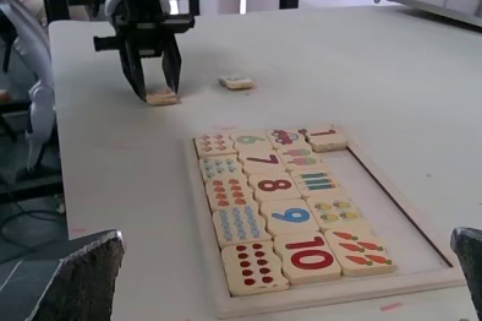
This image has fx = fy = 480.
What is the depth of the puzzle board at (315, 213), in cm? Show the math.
Real span ≈ 13.0 cm
Edge pixels: (198, 230), (407, 200)
Apparent span = √((407 - 198)² + (230 - 200)²) = 211 px
Depth = focal length · real span / apparent span = 480 · 13.0 / 211 = 29.6 cm
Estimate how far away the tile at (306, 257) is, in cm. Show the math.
Real span ≈ 2.6 cm
Edge pixels: (283, 260), (333, 255)
Apparent span = √((333 - 283)² + (260 - 255)²) = 50 px
Depth = focal length · real span / apparent span = 480 · 2.6 / 50 = 25.0 cm
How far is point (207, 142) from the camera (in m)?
0.365
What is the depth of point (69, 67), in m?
0.567
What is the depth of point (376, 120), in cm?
41.2
